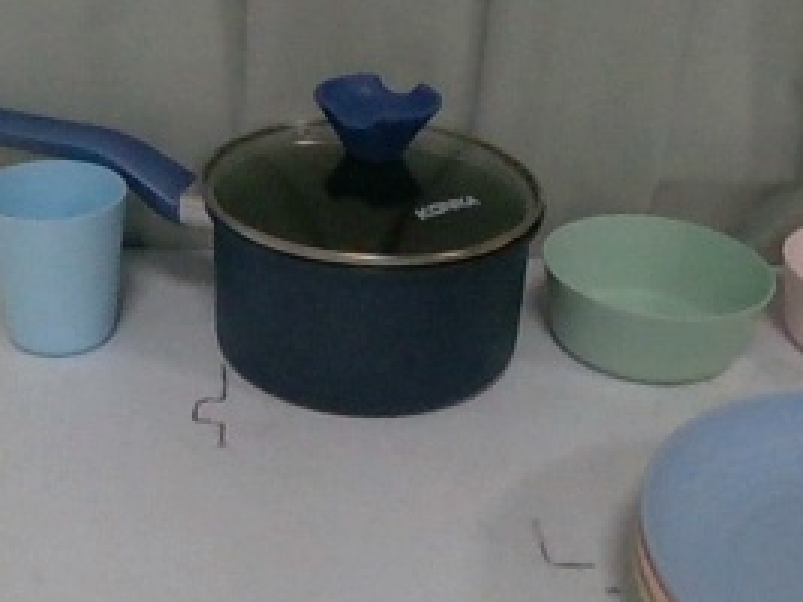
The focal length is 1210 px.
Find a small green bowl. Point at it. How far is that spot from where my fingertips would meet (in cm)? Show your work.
Where the fingertips would meet: pixel (370, 592), depth ≈ 10.2 cm
Small green bowl: pixel (642, 320), depth ≈ 58.7 cm
Forward = object depth - fingertip depth = 58.7 - 10.2 = 48.5 cm
Right of the fingertips ≈ 17.6 cm
Down from the fingertips ≈ -3.1 cm
Distance = sqrt(forward^2 + right^2 + down^2) = sqrt(48.5^2 + 17.6^2 + (-3.1)^2) = 51.7 cm
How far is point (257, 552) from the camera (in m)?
0.494
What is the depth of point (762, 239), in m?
0.710
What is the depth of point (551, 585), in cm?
48.2
